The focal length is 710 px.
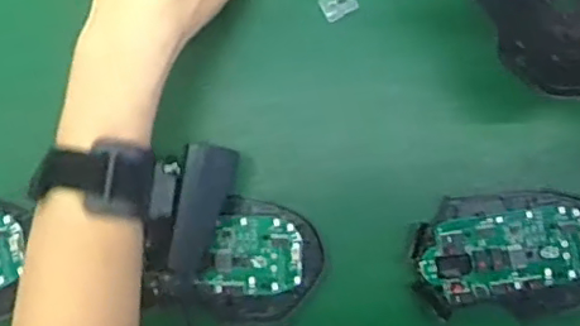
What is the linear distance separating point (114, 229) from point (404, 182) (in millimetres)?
177

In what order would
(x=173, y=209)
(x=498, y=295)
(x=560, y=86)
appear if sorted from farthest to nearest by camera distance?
(x=498, y=295) → (x=173, y=209) → (x=560, y=86)

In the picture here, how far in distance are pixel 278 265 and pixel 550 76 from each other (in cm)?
18.8

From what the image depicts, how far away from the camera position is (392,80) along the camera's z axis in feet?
1.387

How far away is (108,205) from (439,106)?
0.202 meters

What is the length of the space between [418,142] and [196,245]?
0.478 ft

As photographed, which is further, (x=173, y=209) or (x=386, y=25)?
(x=386, y=25)

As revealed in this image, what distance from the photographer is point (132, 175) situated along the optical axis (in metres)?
0.349

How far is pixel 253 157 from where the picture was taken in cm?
44.5

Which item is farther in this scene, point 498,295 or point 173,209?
point 498,295

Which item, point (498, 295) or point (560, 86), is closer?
point (560, 86)

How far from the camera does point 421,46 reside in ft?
1.377

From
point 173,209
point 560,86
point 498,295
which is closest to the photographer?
point 560,86

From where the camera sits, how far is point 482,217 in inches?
16.67

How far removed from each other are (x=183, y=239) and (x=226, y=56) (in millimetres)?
121

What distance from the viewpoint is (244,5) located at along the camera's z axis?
1.457 ft

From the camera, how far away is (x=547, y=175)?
0.435 meters

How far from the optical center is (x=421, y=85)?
42.1cm

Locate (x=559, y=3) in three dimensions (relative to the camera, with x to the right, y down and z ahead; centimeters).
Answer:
(12.6, -7.5, 32.6)

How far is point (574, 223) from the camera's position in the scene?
1.381 feet

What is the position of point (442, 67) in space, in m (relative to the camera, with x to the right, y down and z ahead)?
(0.091, -0.057, 0.418)

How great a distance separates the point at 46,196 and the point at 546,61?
9.82 inches

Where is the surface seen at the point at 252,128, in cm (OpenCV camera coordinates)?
(-2.3, -2.2, 44.2)
